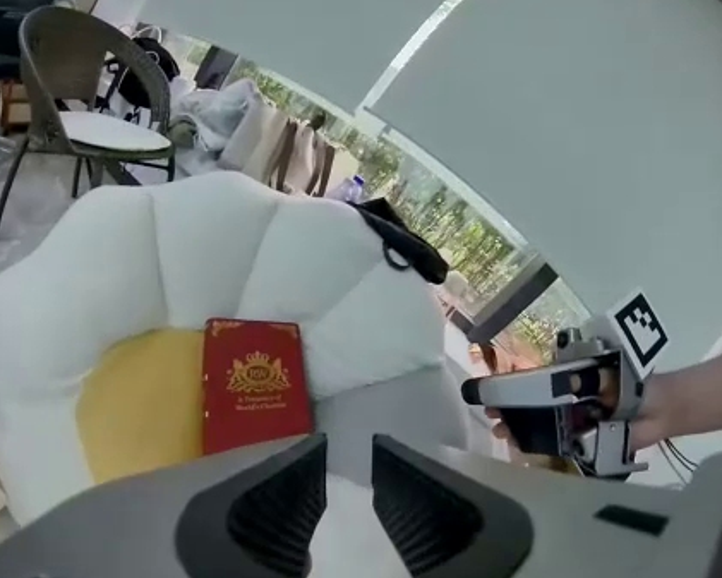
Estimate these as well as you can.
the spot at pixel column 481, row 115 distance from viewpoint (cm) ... 69.9
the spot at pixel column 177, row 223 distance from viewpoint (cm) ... 42.6
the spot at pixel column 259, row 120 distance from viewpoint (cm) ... 65.8
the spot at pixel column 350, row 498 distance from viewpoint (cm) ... 37.6
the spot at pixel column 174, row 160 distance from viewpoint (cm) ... 69.9
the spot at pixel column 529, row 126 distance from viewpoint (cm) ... 66.6
